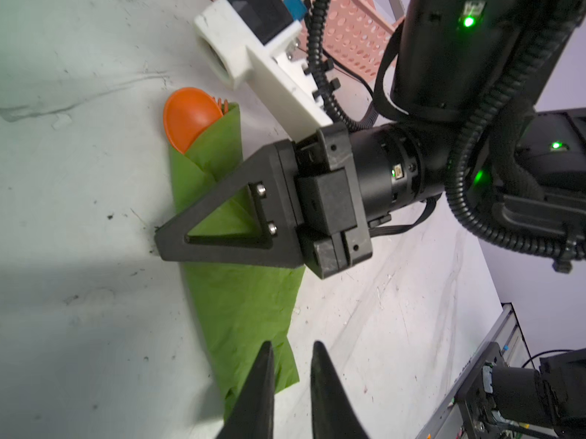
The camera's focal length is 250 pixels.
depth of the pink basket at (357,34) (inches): 11.8
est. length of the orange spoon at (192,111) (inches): 1.5
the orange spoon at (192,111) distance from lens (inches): 6.6
